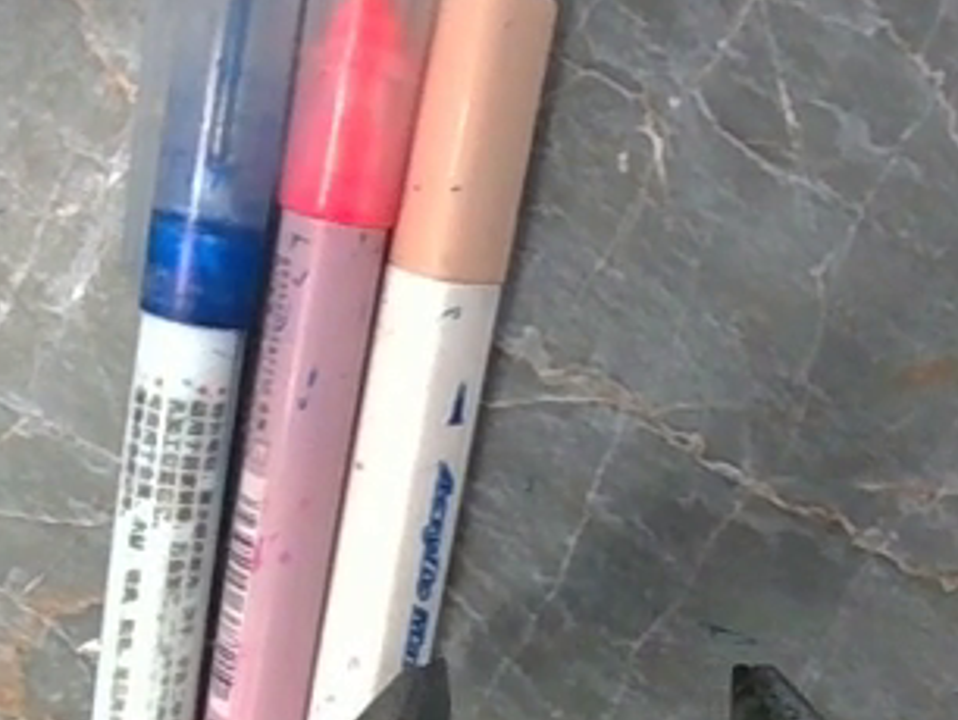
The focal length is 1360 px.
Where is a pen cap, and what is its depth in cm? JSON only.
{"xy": [499, 17], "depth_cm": 13.5}
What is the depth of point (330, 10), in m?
0.135
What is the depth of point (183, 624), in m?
0.153
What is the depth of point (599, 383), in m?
0.154
